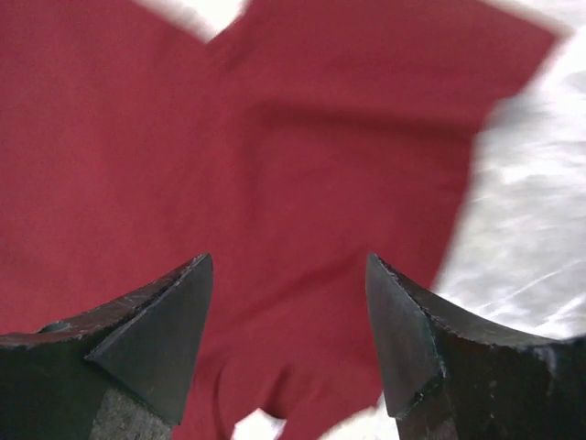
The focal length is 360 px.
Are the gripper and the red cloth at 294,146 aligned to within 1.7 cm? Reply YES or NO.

NO

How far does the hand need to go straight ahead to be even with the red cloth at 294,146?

About 12.0 cm

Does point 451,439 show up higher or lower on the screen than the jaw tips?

Lower

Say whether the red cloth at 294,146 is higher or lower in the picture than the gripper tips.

Higher

